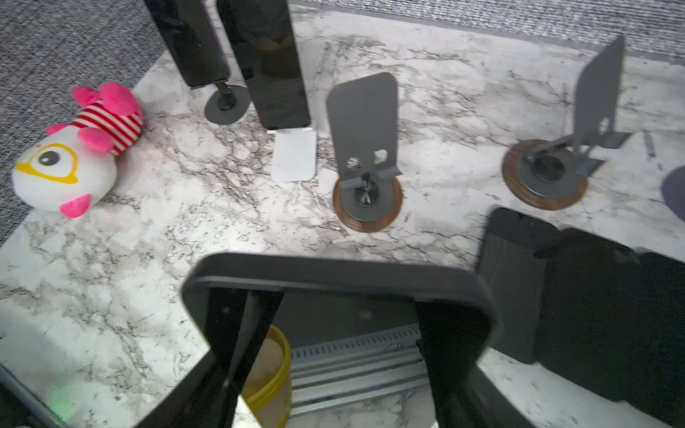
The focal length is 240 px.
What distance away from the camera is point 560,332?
0.24 m

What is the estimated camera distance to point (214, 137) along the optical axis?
0.40 meters

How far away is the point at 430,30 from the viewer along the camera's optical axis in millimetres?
426

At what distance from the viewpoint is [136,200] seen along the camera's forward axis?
0.37m

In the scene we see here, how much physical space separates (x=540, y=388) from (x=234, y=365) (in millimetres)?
304

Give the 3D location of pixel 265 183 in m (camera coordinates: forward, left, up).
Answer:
(0.354, 0.098, 0.030)

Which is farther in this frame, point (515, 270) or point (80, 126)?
point (80, 126)

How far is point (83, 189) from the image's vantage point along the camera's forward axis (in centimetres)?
32.9

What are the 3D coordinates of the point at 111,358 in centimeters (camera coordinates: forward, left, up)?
(29.1, 26.8, -17.6)

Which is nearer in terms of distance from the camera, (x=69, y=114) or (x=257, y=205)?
(x=257, y=205)

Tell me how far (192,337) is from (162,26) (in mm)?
375

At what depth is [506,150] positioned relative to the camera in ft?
1.07

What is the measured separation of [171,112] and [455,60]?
500mm

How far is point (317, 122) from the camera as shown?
0.38 meters

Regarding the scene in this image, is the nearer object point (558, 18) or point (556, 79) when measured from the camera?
point (556, 79)

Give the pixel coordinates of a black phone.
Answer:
(334, 276)

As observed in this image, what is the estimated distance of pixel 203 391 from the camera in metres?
0.07

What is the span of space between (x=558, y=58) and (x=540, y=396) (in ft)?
1.43
